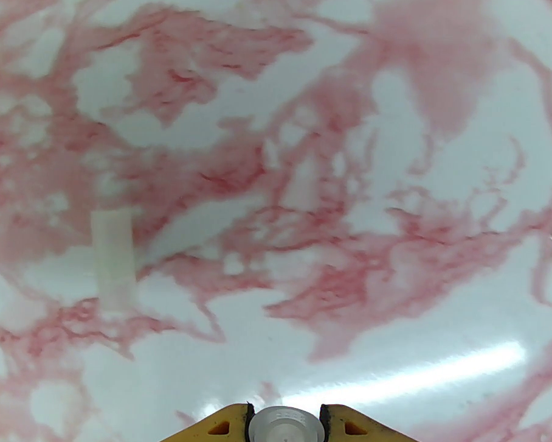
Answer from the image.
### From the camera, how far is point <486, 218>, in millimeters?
144 millimeters

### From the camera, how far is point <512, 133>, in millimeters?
139 millimeters

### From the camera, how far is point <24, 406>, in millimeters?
158 millimeters

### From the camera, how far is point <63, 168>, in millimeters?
143 millimeters

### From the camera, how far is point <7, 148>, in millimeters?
142 millimeters

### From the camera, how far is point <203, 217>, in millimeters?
145 millimeters

